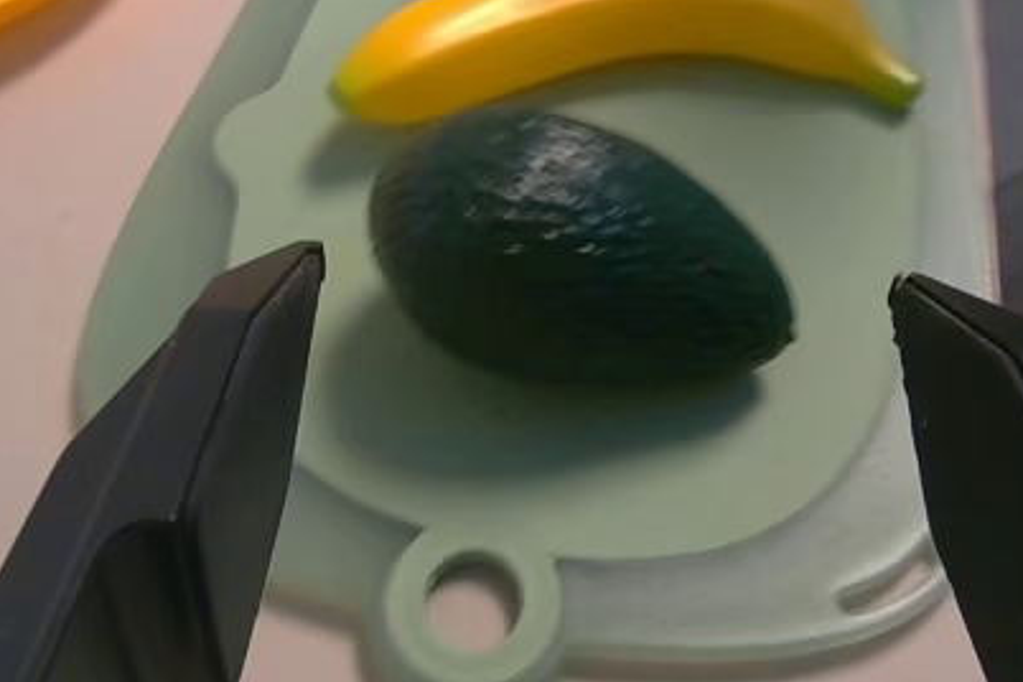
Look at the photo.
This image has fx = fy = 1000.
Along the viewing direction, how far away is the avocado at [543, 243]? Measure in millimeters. The camera is 192 mm from the avocado at [543, 243].
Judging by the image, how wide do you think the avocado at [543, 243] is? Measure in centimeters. That'd be about 5.2 cm.
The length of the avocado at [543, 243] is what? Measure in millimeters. It's 81 mm long.
